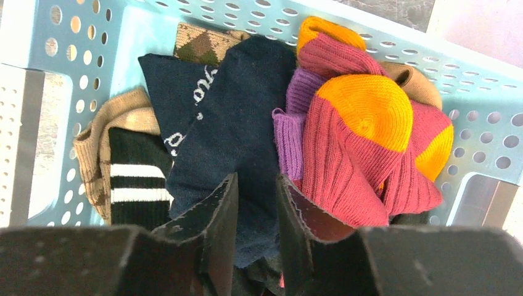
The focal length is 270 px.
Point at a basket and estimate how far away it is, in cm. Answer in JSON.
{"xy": [81, 39], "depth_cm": 14.4}
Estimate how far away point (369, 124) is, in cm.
17.3
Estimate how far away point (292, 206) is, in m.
0.10
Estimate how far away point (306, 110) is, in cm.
17.2
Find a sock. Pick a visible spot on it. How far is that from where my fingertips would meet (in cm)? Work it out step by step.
Where the fingertips would meet: at (257, 178), depth: about 15.0 cm
Sock: at (227, 146), depth: about 16.1 cm
Forward = object depth - fingertip depth = 16.1 - 15.0 = 1.1 cm
Right of the fingertips: about -1.8 cm
Down from the fingertips: about -1.8 cm
Straight-line distance = sqrt(forward^2 + right^2 + down^2) = sqrt(1.1^2 + (-1.8)^2 + (-1.8)^2) = 2.8 cm
